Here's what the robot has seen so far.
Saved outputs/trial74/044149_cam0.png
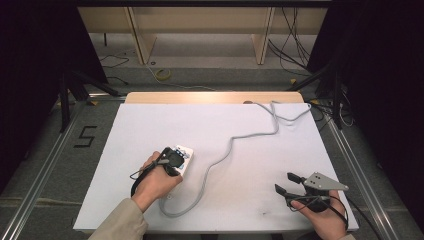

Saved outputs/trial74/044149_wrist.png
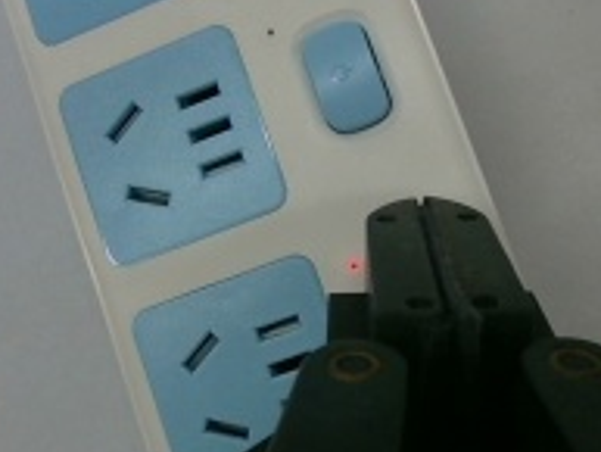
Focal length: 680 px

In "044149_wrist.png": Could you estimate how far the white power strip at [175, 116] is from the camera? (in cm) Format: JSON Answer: {"value_cm": 12.0}
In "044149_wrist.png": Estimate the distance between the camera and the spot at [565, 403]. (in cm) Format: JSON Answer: {"value_cm": 6.3}
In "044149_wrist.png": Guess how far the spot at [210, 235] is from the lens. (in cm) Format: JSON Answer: {"value_cm": 11.9}
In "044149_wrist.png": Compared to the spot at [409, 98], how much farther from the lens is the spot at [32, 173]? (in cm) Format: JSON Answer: {"value_cm": 4.7}
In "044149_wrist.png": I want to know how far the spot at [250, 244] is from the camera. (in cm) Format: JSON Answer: {"value_cm": 11.7}
